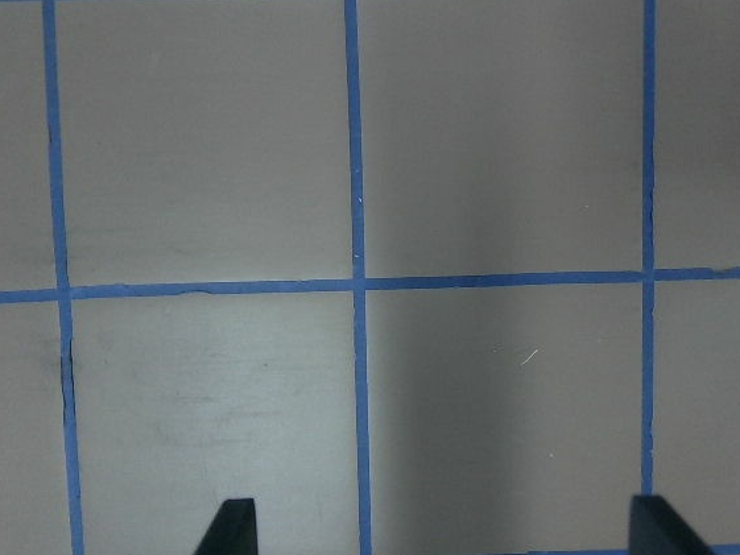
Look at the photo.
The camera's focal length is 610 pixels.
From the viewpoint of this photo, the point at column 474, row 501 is 511 mm away.
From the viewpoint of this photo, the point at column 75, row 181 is 505 mm away.
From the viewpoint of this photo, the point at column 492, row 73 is 497 mm away.
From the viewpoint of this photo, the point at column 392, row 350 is 506 mm away.
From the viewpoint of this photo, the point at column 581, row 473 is 509 mm away.
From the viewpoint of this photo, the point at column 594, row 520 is 510 mm away.
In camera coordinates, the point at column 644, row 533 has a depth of 134 mm.
